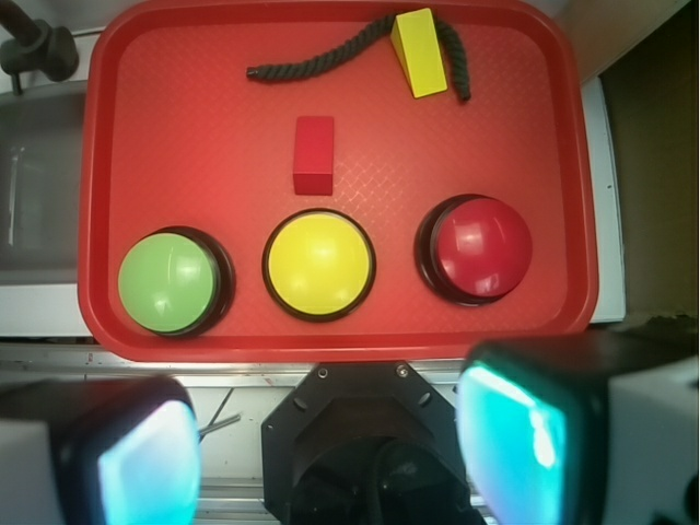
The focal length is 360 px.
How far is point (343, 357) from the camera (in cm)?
26.8
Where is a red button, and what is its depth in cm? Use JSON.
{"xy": [476, 247], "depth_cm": 25.5}
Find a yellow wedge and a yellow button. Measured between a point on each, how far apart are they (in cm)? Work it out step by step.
Yellow wedge: pixel (420, 53), depth ≈ 28.2 cm
Yellow button: pixel (319, 266), depth ≈ 25.2 cm
Offset across the image ≈ 18.9 cm
Depth offset = 28.2 - 25.2 = 3.0 cm
Total distance = √(offset across the image² + depth offset²) = √(18.9² + 3.0²) = 19.1 cm
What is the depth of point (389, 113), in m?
0.294
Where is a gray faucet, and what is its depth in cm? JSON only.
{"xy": [32, 50], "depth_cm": 26.3}
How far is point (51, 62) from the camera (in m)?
0.279
